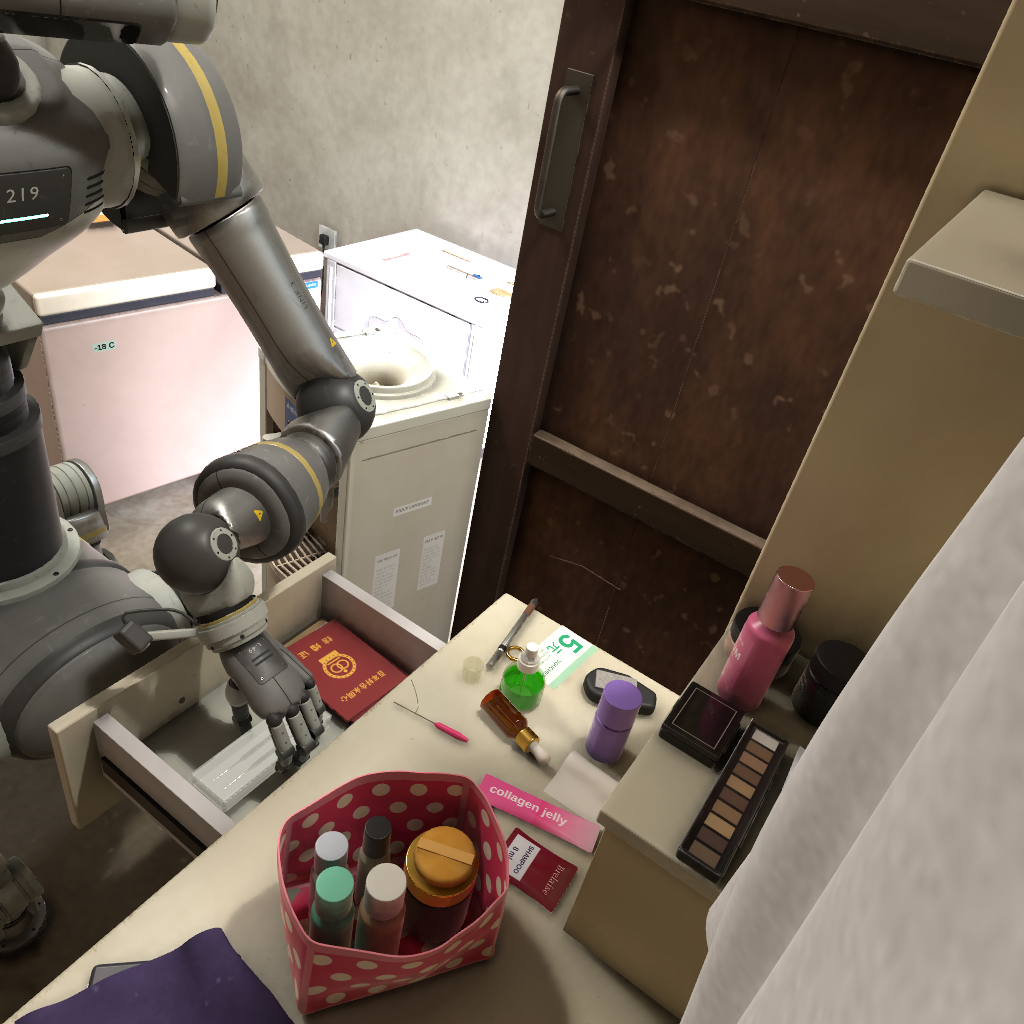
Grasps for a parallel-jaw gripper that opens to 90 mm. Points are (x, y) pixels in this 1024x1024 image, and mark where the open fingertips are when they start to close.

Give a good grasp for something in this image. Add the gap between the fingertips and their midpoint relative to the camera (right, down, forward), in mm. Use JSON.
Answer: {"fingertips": [[504, 664], [548, 676]], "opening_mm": 43, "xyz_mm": [14, 150, 764]}

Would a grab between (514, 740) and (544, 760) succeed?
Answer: No

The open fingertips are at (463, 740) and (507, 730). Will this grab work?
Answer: No

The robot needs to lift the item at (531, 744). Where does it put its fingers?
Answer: [[497, 745], [532, 725]]

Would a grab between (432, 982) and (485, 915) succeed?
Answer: No

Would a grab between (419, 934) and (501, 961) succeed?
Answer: Yes

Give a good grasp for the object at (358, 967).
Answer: [[393, 1000], [395, 951]]

